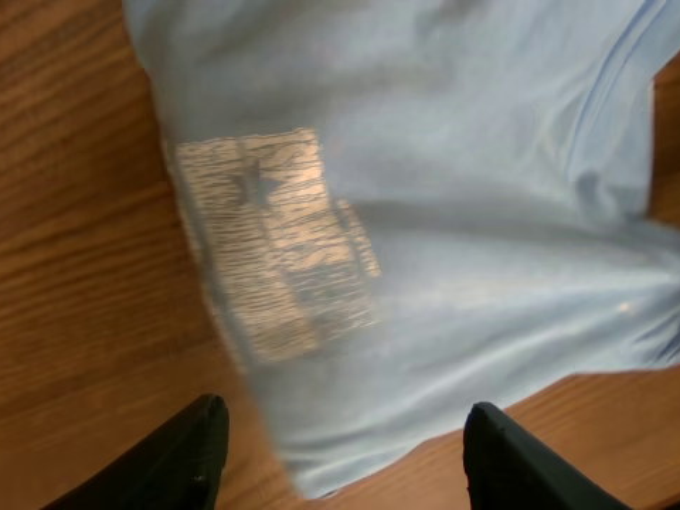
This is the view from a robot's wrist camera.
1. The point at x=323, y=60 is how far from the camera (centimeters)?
18.4
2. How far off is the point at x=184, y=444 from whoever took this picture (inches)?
2.8
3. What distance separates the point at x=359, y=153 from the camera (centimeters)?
19.9
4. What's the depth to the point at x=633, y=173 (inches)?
9.2
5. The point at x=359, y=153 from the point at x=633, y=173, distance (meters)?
0.148
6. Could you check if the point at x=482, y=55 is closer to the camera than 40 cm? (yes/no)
yes
